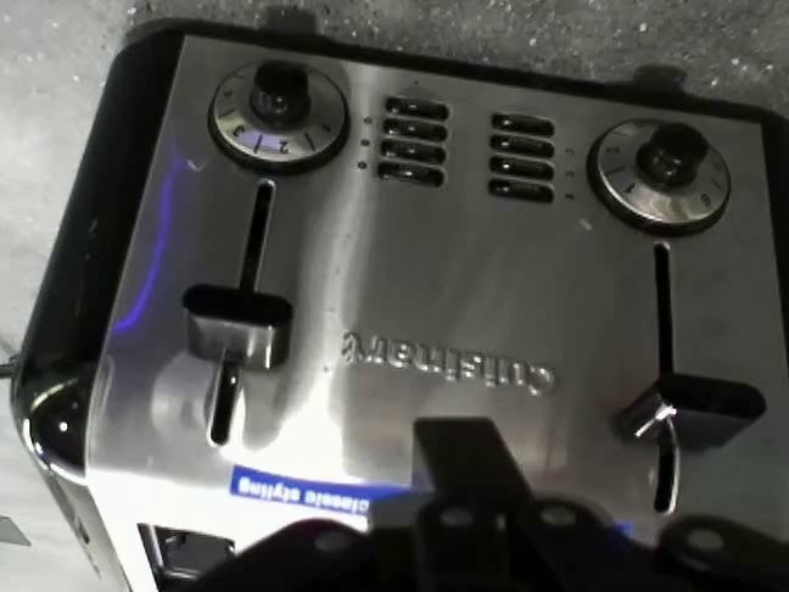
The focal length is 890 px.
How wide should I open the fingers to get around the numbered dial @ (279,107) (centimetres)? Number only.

4.9

